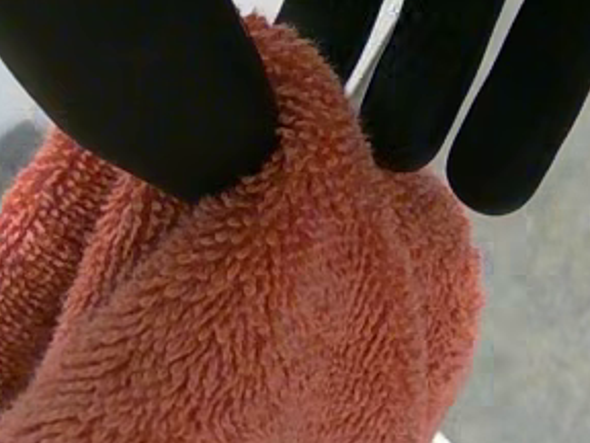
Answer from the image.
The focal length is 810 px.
How much farther the surface at 484,335 is than the surface at 543,31 from the camera: 69.3 cm.
The Euclidean distance from the surface at 472,421 to the surface at 504,380 measures 5.7 cm.
The distance between the lens and the surface at 511,245 is 81.1 cm.
distance from the surface at 543,31 to the surface at 529,411 is roughly 70.4 cm
Looking through the camera, the surface at 472,421 is about 81.0 cm away.
